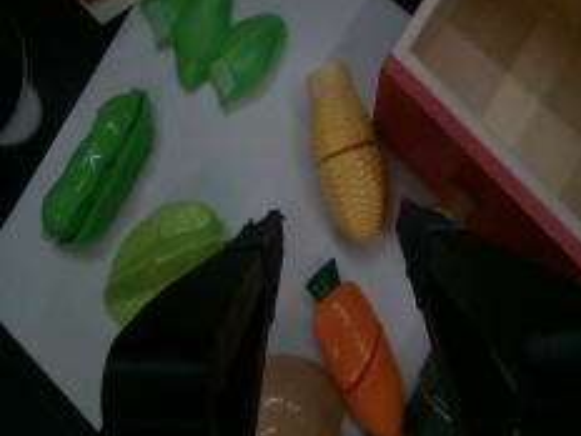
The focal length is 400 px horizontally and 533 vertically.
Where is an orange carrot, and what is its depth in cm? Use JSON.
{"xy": [356, 352], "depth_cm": 20.0}
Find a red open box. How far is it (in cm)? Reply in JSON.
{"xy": [539, 46], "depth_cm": 24.7}
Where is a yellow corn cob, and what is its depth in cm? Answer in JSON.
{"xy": [346, 154], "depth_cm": 21.3}
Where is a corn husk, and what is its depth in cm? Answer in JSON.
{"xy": [216, 28], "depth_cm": 25.6}
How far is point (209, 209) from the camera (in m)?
0.23
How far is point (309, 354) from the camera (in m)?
0.23
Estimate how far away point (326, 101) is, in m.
0.22
